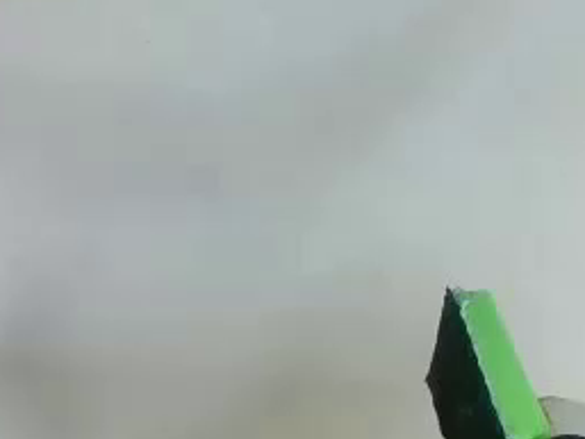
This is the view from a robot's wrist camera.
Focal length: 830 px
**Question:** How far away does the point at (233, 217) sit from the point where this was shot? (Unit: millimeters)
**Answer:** about 233 mm

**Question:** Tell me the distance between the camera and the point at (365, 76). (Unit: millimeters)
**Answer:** about 232 mm

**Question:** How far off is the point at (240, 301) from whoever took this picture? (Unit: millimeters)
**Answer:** about 235 mm

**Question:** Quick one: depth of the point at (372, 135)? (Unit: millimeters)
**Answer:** about 233 mm

